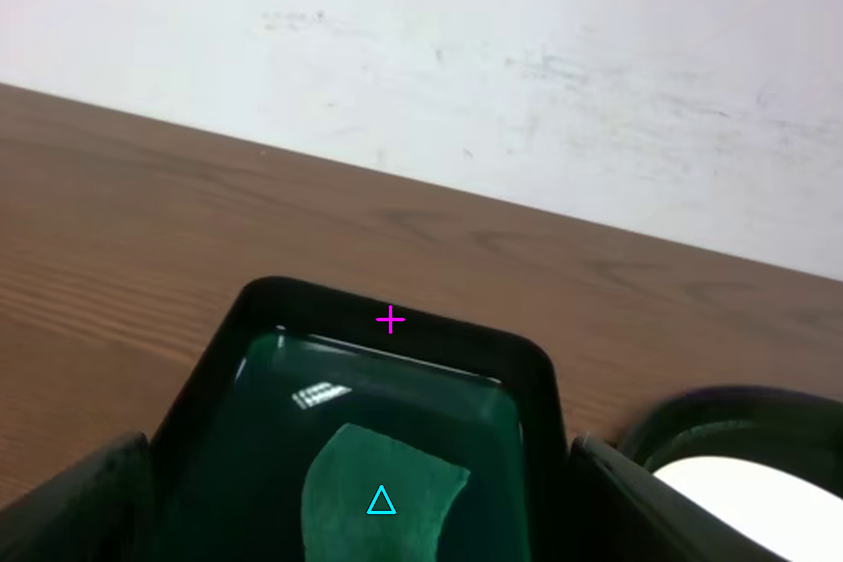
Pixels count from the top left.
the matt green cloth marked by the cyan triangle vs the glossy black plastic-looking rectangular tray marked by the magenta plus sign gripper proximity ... matt green cloth
